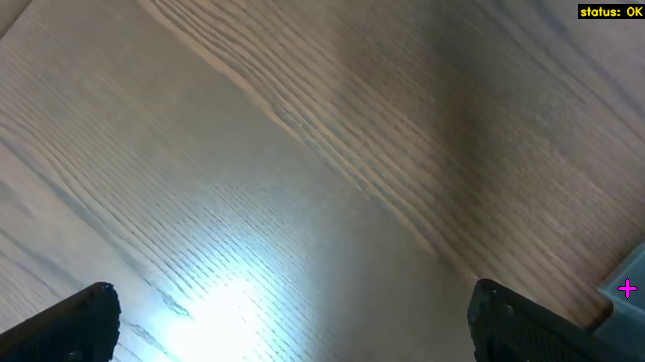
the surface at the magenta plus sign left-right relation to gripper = right
